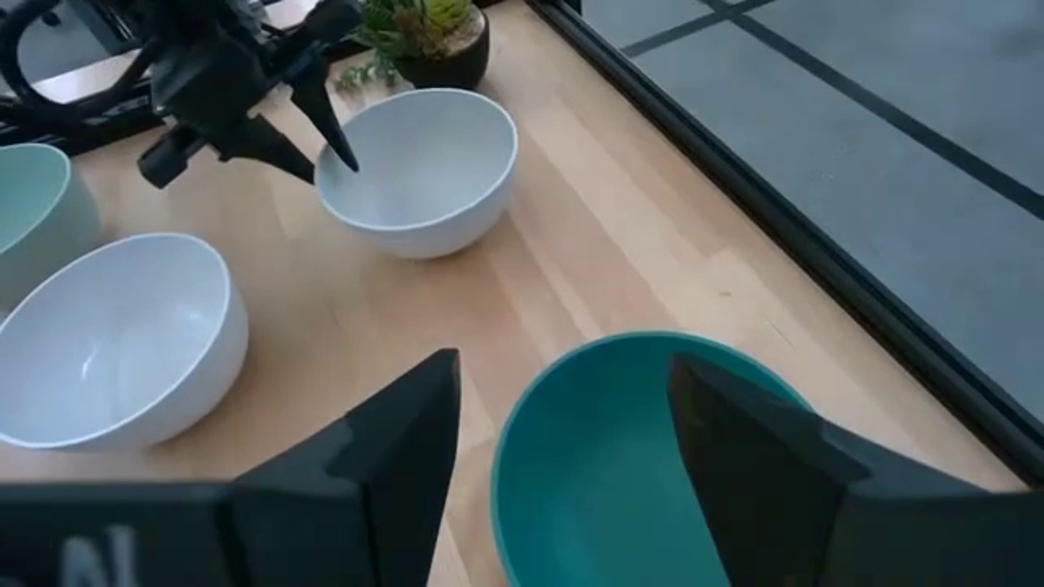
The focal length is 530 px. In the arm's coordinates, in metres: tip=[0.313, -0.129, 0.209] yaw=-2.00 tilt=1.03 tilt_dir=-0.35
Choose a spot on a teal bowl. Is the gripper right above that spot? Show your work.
Teal bowl: at (599, 524)
Spot straight below the gripper: (593, 568)
Gap right in the image ~ 0.005 m
Gap up in the image ~ 0.021 m
Image right, in the arm's axes = (cos(yaw), sin(yaw)) = (cos(-2.00), sin(-2.00)) = (-0.416, -0.909)
Image up, in the arm's axes = (-sin(yaw), cos(yaw)) = (0.909, -0.416)
Move = gap right * image right + gap up * image up = 0.005 * (-0.416, -0.909) + 0.021 * (0.909, -0.416) = (0.017, -0.013) m
Target = tip + move = (0.313, -0.129) + (0.017, -0.013) = (0.330, -0.142) m
Length of the move = sqrt(0.017**2 + (-0.013)**2) = 0.021 m
Lined up (within 0.02 m)? 0.021 >= 0.02, so no
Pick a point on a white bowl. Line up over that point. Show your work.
White bowl: at (124, 335)
Spot straight below the gripper: (593, 568)
Gap right in the image ~ -0.321 m
Gap up in the image ~ 0.152 m
Image right, in the arm's axes = (cos(yaw), sin(yaw)) = (cos(-2.00), sin(-2.00)) = (-0.416, -0.909)
Image up, in the arm's axes = (-sin(yaw), cos(yaw)) = (0.909, -0.416)
Move = gap right * image right + gap up * image up = -0.321 * (-0.416, -0.909) + 0.152 * (0.909, -0.416) = (0.272, 0.229) m
Target = tip + move = (0.313, -0.129) + (0.272, 0.229) = (0.585, 0.100) m
Length of the move = sqrt(0.272**2 + 0.229**2) = 0.356 m
Lined up before moving (within 0.02 m)? 0.356 >= 0.02, so no
